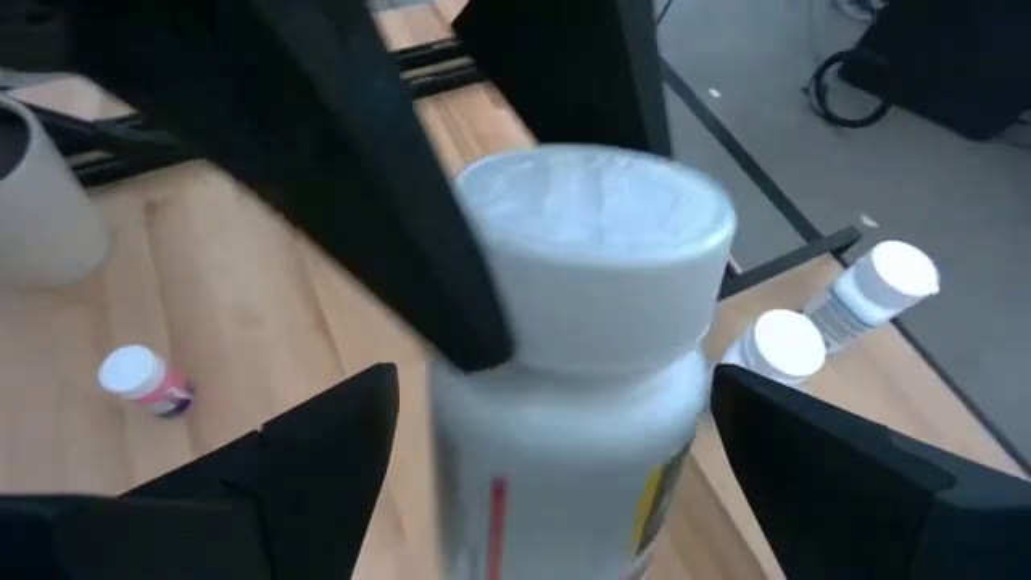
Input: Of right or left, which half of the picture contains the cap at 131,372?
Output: left
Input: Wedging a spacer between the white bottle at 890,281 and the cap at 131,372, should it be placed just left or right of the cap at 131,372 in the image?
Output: right
